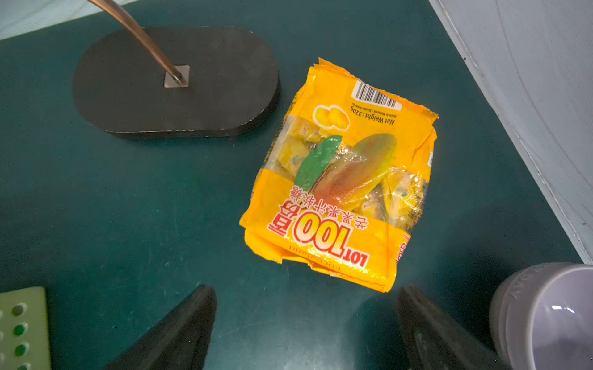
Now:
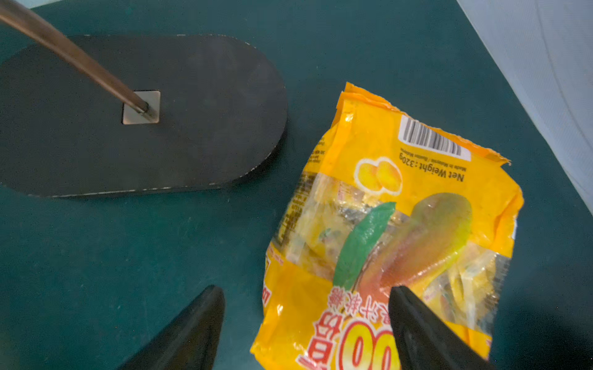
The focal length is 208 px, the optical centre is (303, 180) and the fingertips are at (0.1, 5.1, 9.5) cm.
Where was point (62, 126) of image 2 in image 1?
[126, 87]
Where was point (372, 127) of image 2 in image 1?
[329, 86]
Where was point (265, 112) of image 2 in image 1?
[261, 80]
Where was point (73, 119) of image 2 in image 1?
[133, 83]
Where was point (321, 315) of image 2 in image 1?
[284, 201]
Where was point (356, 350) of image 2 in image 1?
[306, 225]
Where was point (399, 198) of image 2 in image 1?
[345, 133]
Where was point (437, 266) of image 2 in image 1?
[371, 182]
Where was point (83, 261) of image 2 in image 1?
[135, 180]
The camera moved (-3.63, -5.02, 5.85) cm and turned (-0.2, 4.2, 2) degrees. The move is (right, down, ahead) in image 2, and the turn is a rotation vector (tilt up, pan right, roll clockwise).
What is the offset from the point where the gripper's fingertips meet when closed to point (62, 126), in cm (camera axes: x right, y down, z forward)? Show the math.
In image 1: (126, 87)
Lens distortion: small, but non-square pixels can throw off triangulation
Depth by eye ≈ 15.0 cm
Right of the camera ≈ -17.4 cm
Down from the camera ≈ -3.6 cm
From the fingertips = (right, down, depth) - fingertips = (-17.4, -3.6, 15.0) - (0.1, 5.1, 9.5) = (-17.5, -8.7, 5.5) cm
Between the fingers? no
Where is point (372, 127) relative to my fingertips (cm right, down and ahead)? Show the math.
In image 1: (329, 86)
Lens distortion: small
Corrected for the turn = (329, 86) rotated by (0.2, -4.2, -2) degrees = (310, 85)
Shift in x = 310 - 372 = -62 px
Pixels from centre = 310 - 303 = 7 px
Depth = (focal length * move right - pixels from centre * move ahead) / shift = (208 * (-3.63) - 7 * 5.85) / (-62) = (-755.04 - 40.95) / (-62) = -795.99 / (-62) = 12.8 cm
Right of the camera ≈ 4.2 cm
Down from the camera ≈ -3.0 cm
From the fingertips = (right, down, depth) - fingertips = (4.2, -3.0, 12.8) - (0.1, 5.1, 9.5) = (4.1, -8.1, 3.3) cm
Between the fingers? no
